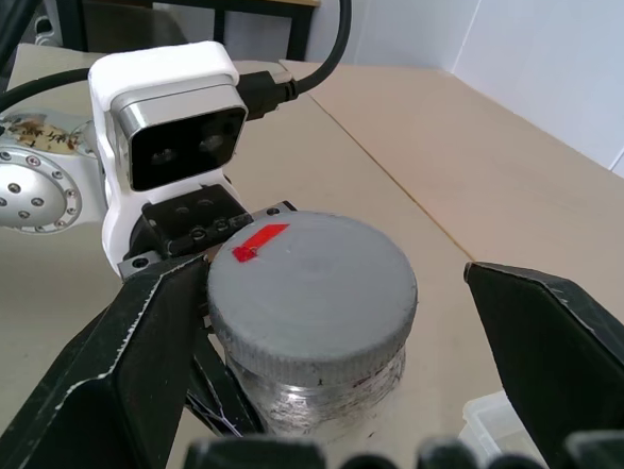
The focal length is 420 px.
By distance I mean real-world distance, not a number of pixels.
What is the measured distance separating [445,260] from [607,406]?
334 millimetres

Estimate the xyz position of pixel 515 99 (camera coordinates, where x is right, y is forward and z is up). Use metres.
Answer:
(0.368, 0.761, 0.244)

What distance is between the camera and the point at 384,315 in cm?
8.9

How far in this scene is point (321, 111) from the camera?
61.1 cm

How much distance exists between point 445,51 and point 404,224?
61.4cm

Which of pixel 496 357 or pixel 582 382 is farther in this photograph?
pixel 496 357

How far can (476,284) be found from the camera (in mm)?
92

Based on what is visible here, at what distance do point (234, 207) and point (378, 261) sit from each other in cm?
8.8

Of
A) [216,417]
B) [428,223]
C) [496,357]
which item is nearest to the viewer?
[496,357]

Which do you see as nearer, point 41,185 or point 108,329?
point 108,329

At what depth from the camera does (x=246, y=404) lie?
110mm

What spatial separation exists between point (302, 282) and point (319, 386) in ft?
0.073

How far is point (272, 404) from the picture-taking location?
95 millimetres

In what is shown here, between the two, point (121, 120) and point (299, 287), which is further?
point (121, 120)

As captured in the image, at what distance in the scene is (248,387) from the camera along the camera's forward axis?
9.7 cm

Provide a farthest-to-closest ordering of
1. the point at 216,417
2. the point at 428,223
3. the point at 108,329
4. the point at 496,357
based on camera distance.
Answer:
the point at 428,223 → the point at 216,417 → the point at 496,357 → the point at 108,329

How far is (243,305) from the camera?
0.291 ft

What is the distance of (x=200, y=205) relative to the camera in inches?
6.72

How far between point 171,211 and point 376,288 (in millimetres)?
103

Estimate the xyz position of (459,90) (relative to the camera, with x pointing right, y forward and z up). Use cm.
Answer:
(29.6, 84.4, 28.8)

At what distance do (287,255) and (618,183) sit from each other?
0.690 metres

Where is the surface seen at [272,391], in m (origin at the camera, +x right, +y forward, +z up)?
(-0.009, 0.091, -0.034)

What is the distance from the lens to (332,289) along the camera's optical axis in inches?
3.64
